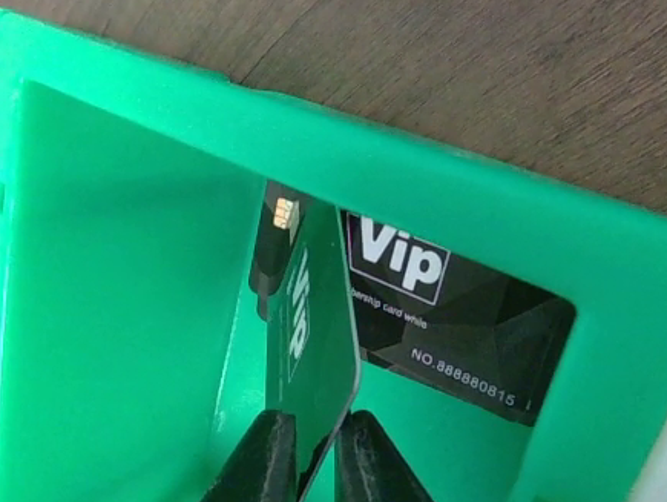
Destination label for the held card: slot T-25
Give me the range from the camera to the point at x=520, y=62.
approx. 13.6 centimeters
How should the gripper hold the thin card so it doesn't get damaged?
Gently, without bending it
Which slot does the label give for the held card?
The label says the held card should go in slot T-25.
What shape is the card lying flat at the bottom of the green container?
Rectangular with rounded corners
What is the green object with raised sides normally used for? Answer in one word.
Storage
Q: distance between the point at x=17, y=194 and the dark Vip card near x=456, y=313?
approx. 10.1 centimeters
